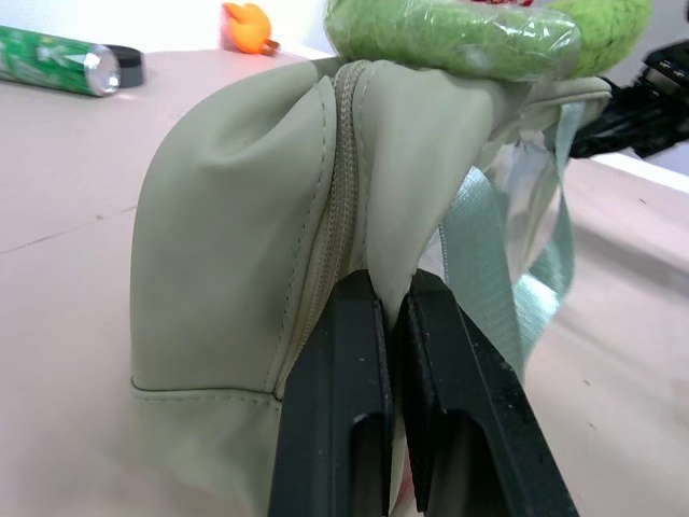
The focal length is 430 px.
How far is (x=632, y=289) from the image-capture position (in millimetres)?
340

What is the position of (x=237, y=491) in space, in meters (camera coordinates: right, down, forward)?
(-0.029, 0.063, 0.113)

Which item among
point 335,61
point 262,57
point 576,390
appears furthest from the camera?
point 262,57

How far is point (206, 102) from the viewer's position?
10.7 centimetres

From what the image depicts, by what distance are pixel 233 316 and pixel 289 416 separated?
4.9 cm

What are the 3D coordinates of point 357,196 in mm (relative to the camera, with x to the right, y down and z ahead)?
(3, -15, 99)

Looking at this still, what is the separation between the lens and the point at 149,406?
0.116 metres

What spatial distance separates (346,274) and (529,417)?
0.177 ft

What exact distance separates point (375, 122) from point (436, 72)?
0.022 meters

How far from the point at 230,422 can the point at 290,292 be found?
0.039m

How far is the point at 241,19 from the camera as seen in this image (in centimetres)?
73.3

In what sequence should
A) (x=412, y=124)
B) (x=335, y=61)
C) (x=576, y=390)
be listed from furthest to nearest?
1. (x=576, y=390)
2. (x=335, y=61)
3. (x=412, y=124)

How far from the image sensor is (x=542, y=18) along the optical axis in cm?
9.8

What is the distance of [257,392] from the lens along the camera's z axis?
11.0cm

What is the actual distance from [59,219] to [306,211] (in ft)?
0.846

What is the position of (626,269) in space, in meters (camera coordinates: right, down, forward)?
(0.241, 0.009, 0.365)

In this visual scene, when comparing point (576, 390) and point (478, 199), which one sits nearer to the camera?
point (478, 199)

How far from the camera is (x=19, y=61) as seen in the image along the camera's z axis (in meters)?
0.441

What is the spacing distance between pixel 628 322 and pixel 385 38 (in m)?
0.291

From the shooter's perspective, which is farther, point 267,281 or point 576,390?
point 576,390

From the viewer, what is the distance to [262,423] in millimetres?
109

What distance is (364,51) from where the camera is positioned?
114 millimetres
